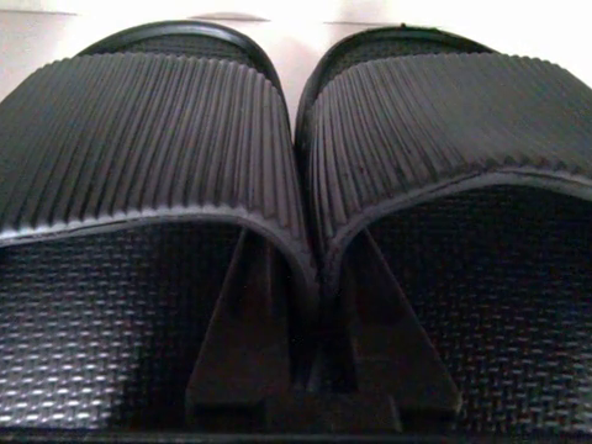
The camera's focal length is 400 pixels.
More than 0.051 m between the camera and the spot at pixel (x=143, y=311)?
yep
